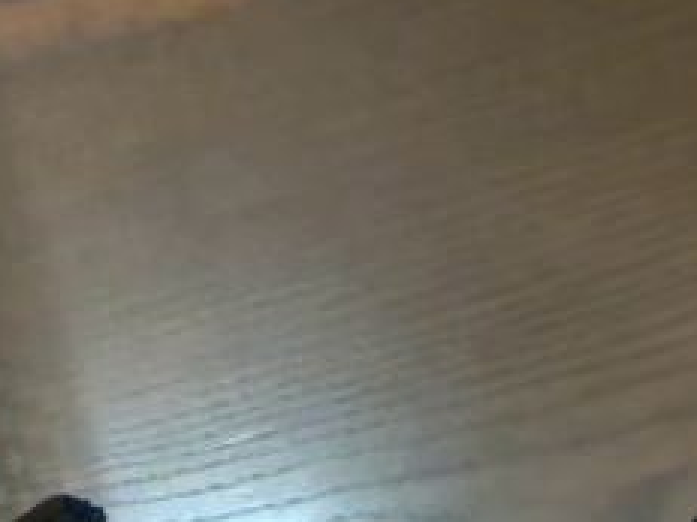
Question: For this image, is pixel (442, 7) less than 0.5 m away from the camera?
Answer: yes

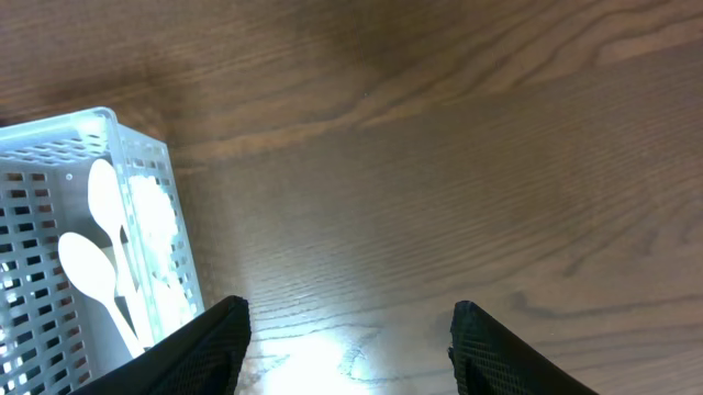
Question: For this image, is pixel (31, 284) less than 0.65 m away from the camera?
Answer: yes

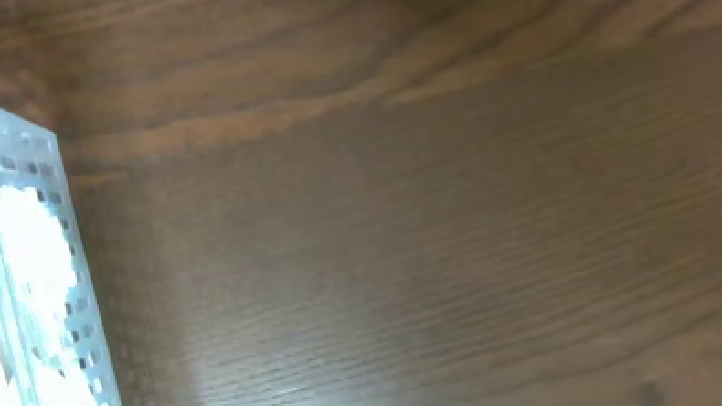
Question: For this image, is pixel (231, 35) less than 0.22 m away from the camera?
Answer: no

